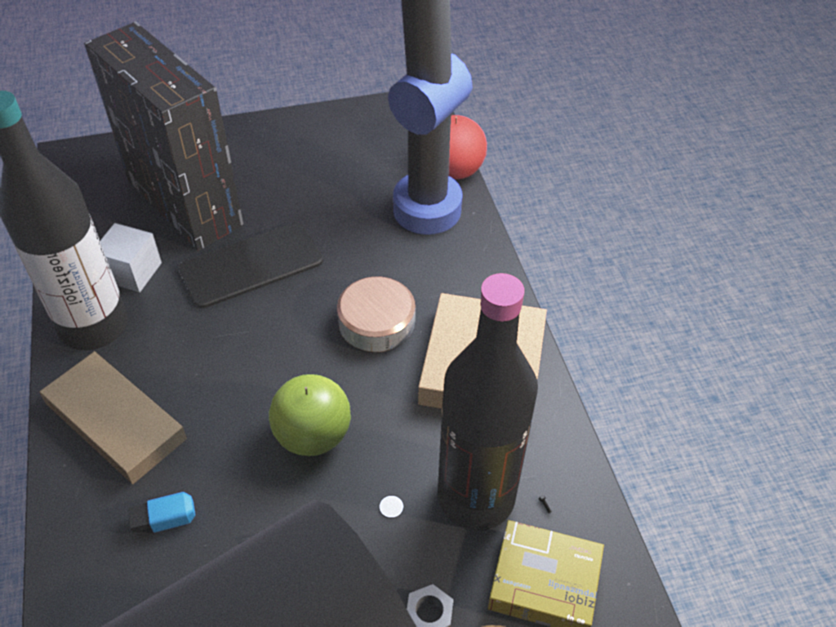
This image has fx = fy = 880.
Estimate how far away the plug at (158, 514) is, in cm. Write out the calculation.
Real size ~ 5.8 cm
Edges: (130, 521), (192, 506)
Size in the image = sqrt((192 - 130)**2 + (521 - 506)**2) = 64 px
Distance from the camera = focal length * real size / size in the image = 880 * 5.8 / 64 = 79.8 cm
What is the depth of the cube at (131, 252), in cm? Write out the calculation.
Real size ~ 7.2 cm
Edges: (121, 225), (144, 285)
Size in the image = sqrt((144 - 121)**2 + (285 - 225)**2) = 64 px
Distance from the camera = focal length * real size / size in the image = 880 * 7.2 / 64 = 99.0 cm
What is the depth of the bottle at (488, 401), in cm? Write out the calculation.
Real size ~ 7.4 cm
Edges: (442, 399), (535, 404)
Size in the image = sqrt((535 - 442)**2 + (404 - 399)**2) = 93 px
Distance from the camera = focal length * real size / size in the image = 880 * 7.4 / 93 = 70.0 cm
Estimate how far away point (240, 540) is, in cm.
82.3
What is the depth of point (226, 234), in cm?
107.3
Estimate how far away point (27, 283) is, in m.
2.089
